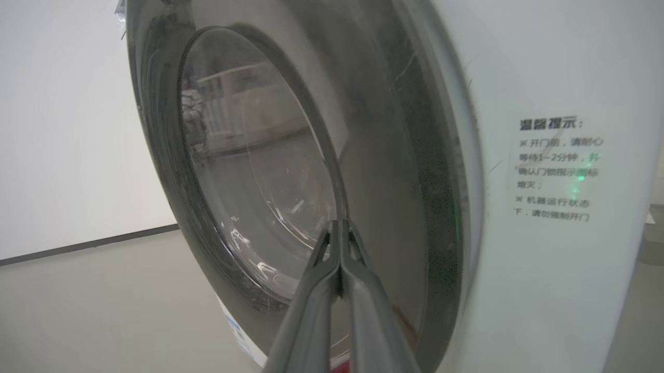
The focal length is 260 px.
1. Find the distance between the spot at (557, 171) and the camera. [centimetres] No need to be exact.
Roughly 10 centimetres.
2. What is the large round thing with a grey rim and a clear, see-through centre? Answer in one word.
Door
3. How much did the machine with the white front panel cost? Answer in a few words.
Can't tell from the photo.
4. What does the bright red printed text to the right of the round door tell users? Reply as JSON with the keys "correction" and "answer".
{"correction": "The printed text is dark, not bright red.", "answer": "It tells users to wait patiently 1-2 minutes before opening the door and check that the door lock icon has gone out, and not to force the door open while the machine is running."}
